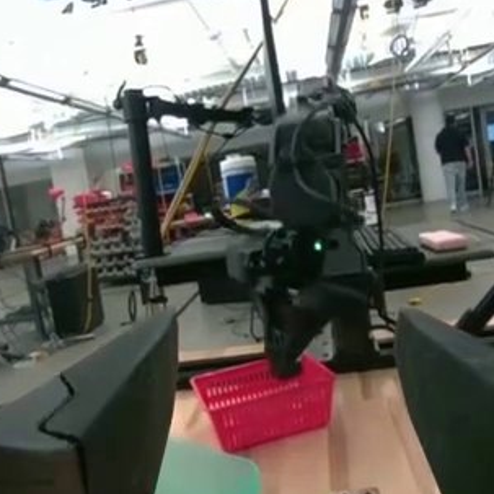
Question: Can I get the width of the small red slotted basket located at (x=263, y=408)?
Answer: 141 mm

